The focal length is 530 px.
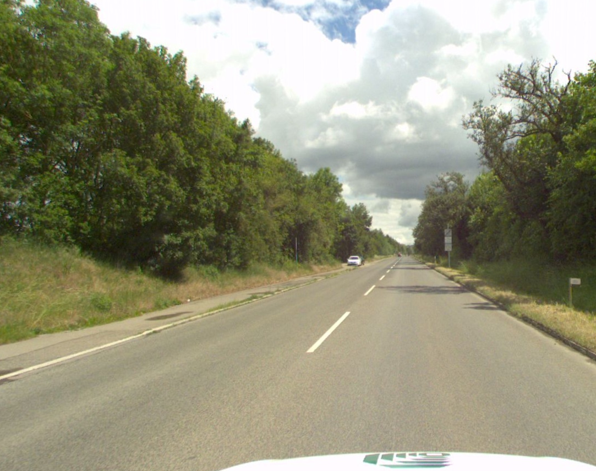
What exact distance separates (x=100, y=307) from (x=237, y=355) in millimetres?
8469

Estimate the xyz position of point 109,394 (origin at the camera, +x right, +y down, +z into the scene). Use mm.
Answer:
(-2133, 1852, 6769)

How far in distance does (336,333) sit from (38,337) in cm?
661

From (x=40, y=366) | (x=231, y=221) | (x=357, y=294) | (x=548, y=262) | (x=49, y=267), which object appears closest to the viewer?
(x=40, y=366)

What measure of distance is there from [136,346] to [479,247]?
119 ft

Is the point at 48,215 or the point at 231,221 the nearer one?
the point at 48,215

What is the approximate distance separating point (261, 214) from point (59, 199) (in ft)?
45.5

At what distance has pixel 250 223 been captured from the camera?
3220cm

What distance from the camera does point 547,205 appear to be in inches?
852

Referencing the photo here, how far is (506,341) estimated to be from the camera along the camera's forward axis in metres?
8.43

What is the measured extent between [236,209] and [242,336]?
2208cm

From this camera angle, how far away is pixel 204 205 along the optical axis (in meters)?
24.4

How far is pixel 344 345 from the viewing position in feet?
28.7

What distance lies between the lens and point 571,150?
17910 millimetres

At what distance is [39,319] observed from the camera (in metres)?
13.8

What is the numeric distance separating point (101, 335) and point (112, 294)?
477 centimetres

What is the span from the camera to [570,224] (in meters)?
19.4

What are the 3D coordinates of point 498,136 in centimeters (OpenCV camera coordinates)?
(814, -398, 2048)

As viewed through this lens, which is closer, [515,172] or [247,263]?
[515,172]

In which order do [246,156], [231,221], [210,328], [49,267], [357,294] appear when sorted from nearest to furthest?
[210,328], [49,267], [357,294], [246,156], [231,221]

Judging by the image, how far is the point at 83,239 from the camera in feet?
68.7

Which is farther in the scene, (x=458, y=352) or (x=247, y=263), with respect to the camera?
(x=247, y=263)

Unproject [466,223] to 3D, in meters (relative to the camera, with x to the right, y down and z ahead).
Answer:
(17.25, -1.21, 52.05)
